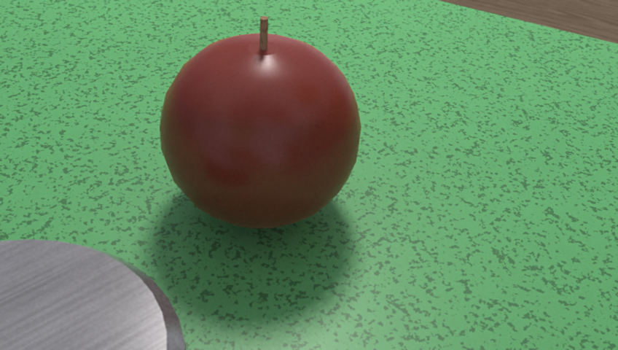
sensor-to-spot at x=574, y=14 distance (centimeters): 197.4
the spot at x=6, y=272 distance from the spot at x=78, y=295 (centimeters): 2.1
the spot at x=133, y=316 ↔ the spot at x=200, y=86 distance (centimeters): 7.7
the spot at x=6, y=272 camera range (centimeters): 18.3
